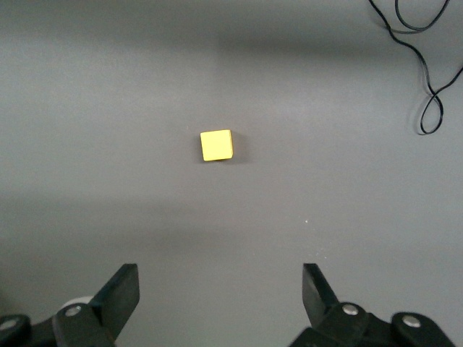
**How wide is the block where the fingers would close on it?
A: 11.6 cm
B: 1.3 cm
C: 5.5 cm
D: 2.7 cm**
C: 5.5 cm

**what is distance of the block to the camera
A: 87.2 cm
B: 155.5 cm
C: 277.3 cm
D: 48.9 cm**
D: 48.9 cm

